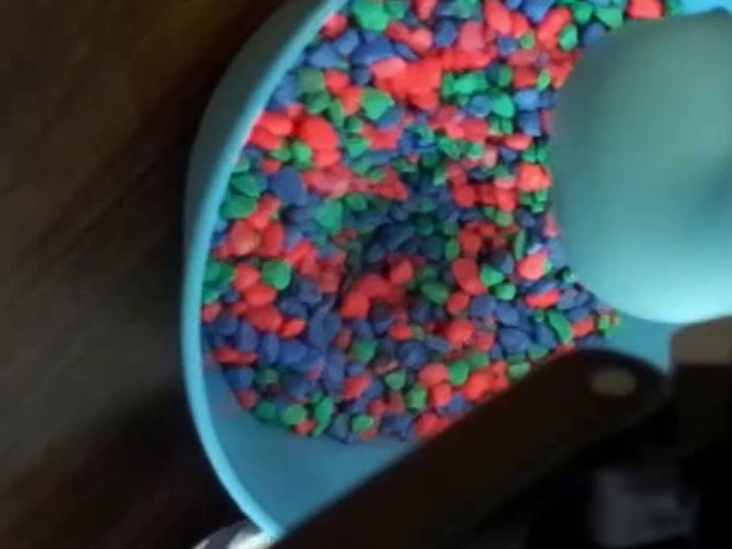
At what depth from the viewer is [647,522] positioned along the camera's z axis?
0.121m

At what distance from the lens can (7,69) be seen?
29.3 cm

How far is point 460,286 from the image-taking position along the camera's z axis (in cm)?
34.3

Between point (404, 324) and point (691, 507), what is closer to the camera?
point (691, 507)

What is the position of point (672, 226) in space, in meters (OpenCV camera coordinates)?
(0.045, -0.007, 0.179)

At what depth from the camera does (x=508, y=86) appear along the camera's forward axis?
31.3 centimetres

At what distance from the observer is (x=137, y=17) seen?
303 millimetres

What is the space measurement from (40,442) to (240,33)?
0.375ft

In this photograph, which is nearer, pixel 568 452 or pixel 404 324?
pixel 568 452

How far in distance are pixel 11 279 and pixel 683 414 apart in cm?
22.5

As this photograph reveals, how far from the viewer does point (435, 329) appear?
1.137 ft

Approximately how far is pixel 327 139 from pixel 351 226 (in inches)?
1.28

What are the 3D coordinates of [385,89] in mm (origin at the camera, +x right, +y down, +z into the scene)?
(5, -43, 295)

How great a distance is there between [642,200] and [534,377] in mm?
66

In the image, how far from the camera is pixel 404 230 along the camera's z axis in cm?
32.6

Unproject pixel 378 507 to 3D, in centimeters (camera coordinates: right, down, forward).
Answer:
(0.1, 1.9, 10.5)

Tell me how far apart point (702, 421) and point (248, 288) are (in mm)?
190

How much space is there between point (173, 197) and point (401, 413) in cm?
8.3

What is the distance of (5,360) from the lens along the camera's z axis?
32.4cm

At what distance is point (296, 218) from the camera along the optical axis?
0.981ft
